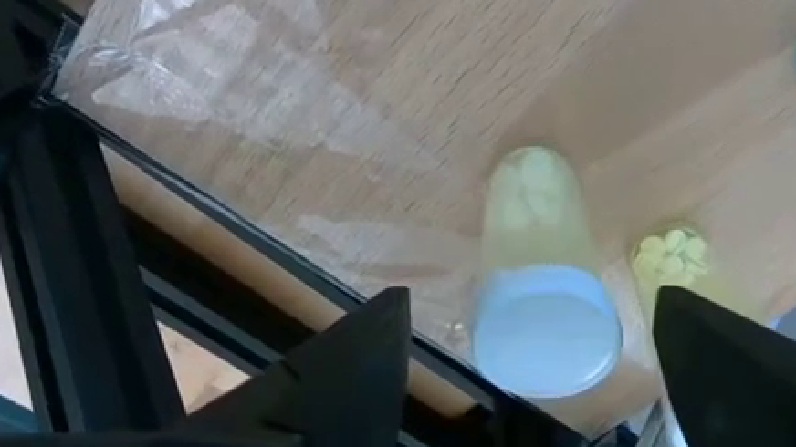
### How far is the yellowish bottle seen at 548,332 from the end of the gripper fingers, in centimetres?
0.6 cm

